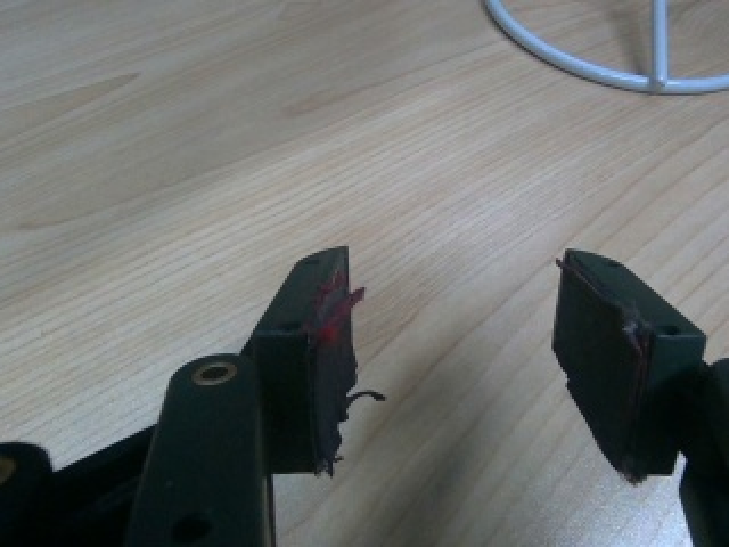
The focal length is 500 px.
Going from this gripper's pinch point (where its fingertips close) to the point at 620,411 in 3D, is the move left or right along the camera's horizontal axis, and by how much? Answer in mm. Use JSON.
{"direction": "right", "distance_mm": 20}

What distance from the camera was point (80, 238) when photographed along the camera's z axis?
15.4 centimetres

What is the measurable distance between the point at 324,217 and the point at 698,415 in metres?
0.113

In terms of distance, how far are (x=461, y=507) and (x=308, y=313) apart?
0.205 ft

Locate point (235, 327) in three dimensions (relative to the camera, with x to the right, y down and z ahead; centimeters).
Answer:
(-3.4, 1.4, 13.6)

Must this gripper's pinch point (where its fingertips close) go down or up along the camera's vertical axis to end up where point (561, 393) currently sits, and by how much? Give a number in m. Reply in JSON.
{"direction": "down", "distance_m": 0.028}

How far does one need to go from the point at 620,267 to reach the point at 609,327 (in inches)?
0.55

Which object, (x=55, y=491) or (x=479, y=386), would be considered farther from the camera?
(x=479, y=386)

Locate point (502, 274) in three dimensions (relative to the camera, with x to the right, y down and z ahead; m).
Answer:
(0.040, 0.000, 0.140)

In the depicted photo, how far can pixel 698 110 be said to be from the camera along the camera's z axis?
176 millimetres

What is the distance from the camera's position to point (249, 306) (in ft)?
0.456

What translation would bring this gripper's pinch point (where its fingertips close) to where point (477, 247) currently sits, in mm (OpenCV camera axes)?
(14, -10, 36)

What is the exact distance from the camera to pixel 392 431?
0.118 m

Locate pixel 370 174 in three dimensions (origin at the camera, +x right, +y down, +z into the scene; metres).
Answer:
(0.002, -0.033, 0.164)

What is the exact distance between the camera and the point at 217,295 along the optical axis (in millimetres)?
141

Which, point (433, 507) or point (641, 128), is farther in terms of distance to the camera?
point (641, 128)

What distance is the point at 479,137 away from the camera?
171 mm

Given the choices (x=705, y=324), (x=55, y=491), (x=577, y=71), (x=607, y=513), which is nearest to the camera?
(x=55, y=491)

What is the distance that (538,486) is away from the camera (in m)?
0.110

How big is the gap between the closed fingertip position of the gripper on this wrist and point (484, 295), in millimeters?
30

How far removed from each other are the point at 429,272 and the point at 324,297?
0.210 ft

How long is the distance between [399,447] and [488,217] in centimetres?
7.5

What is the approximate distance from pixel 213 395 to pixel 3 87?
18.9cm

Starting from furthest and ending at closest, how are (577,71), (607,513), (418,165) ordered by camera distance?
(577,71) > (418,165) > (607,513)

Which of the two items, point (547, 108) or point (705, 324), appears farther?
point (547, 108)

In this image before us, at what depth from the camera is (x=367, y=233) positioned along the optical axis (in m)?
0.151

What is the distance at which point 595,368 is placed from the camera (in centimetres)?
8.1
